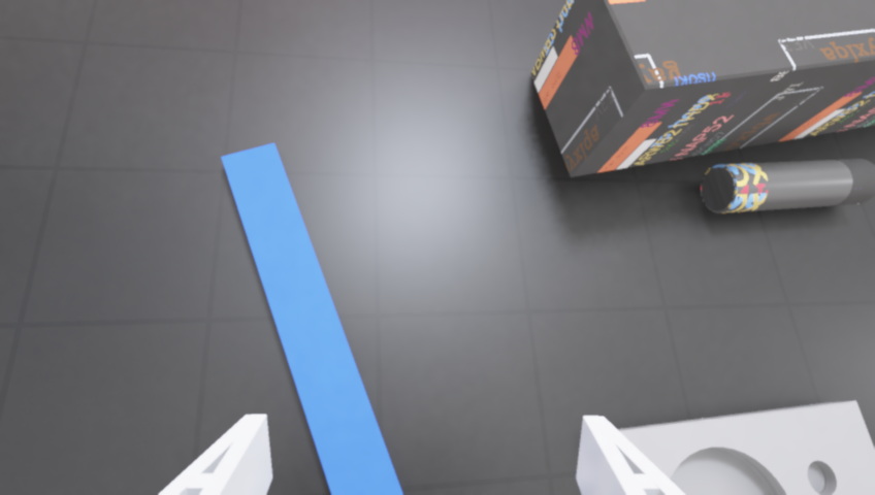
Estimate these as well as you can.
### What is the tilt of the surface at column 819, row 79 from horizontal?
About 90°.

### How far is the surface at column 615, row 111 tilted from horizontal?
About 90°.

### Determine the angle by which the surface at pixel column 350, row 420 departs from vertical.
About 90°.

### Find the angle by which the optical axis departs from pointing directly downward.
About 22°.

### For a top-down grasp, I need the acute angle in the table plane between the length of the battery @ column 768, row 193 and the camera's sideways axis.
About 8°.

